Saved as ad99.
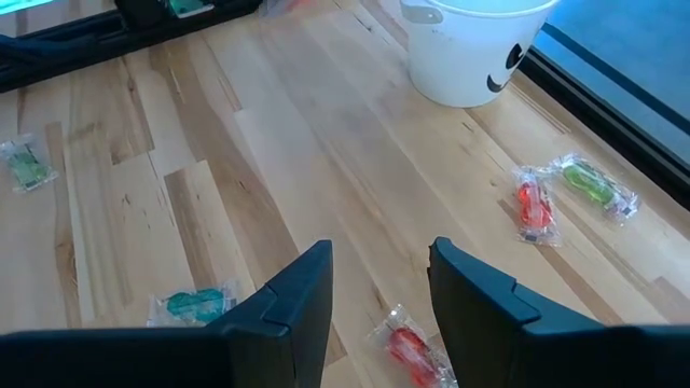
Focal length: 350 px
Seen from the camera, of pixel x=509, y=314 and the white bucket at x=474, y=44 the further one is the white bucket at x=474, y=44.
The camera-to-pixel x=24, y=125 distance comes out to 38.6 cm.
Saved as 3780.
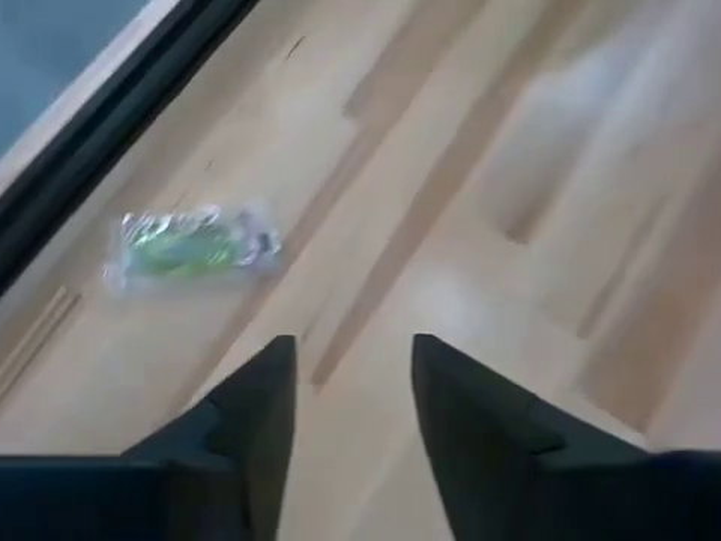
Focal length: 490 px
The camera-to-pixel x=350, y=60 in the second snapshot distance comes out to 25.2 cm.
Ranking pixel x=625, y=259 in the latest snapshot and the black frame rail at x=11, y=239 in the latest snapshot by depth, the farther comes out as pixel x=625, y=259 in the latest snapshot.
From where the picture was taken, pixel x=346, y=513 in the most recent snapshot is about 20.7 cm away.
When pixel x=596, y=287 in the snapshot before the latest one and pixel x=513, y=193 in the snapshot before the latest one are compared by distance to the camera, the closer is pixel x=596, y=287 in the snapshot before the latest one.
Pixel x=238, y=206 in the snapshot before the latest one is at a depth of 32.4 cm.
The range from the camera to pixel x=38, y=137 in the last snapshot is 20.7 cm.
